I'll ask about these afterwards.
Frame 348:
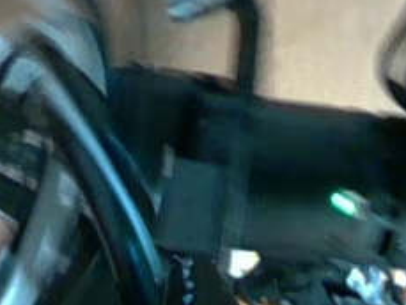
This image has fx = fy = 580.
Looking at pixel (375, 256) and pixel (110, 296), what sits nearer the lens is pixel (110, 296).
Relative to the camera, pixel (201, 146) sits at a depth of 16 cm.
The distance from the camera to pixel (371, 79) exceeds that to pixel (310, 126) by 65 cm.
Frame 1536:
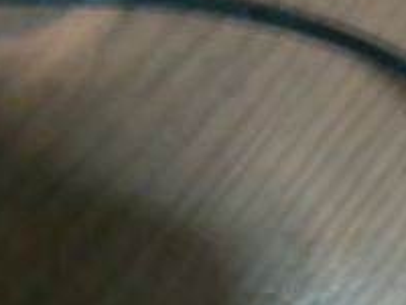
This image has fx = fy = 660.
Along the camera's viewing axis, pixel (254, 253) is 13 cm out.
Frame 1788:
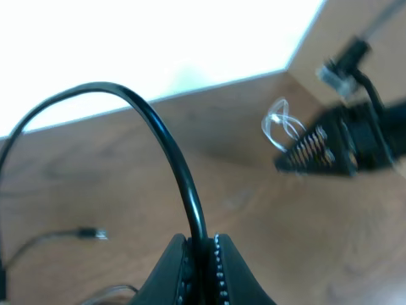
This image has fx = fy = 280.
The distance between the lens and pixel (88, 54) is 48 cm.
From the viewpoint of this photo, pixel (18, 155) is 48 cm away.
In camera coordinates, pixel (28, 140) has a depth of 51 cm.
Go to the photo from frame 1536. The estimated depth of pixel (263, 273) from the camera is 13 cm.
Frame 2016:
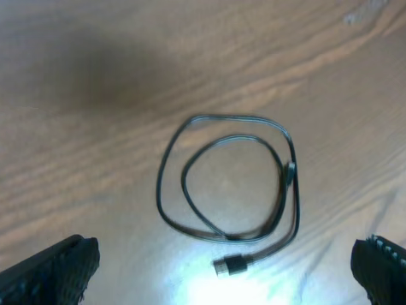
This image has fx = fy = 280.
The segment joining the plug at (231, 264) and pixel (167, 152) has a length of 14 cm.
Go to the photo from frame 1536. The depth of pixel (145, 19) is 13 cm.
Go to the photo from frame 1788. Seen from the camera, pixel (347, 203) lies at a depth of 65 cm.
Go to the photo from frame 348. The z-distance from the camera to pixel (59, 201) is 17 cm.
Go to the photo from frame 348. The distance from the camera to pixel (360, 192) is 18 cm.
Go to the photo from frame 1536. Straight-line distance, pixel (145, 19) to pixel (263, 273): 5 cm.
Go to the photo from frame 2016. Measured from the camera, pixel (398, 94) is 36 cm away.
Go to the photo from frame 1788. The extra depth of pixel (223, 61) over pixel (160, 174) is 18 cm.
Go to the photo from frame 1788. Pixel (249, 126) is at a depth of 72 cm.
